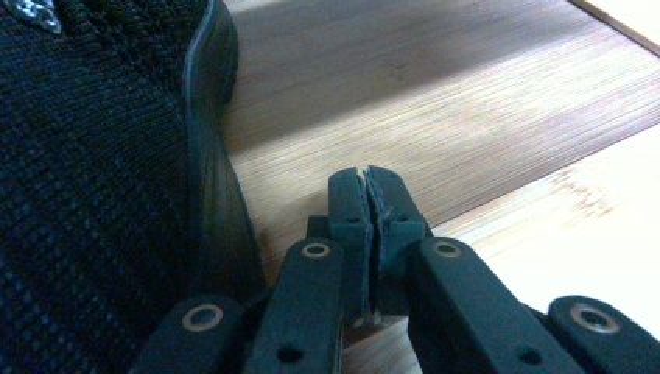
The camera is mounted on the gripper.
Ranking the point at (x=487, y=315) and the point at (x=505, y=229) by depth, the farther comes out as the point at (x=505, y=229).
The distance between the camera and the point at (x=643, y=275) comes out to 10.4 centimetres.
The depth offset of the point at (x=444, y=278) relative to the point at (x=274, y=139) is -7.4 centimetres.
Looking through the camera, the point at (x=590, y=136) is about 12.9 centimetres away.
